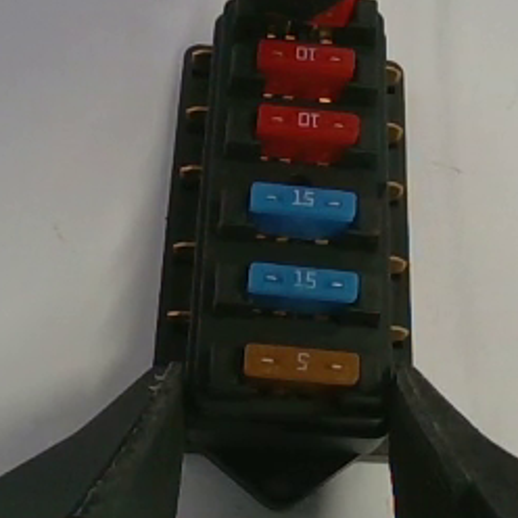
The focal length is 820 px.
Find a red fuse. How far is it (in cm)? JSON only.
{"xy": [293, 132], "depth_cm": 15.0}
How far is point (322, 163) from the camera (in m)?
0.156
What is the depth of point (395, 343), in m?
0.152
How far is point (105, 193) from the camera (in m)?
0.182
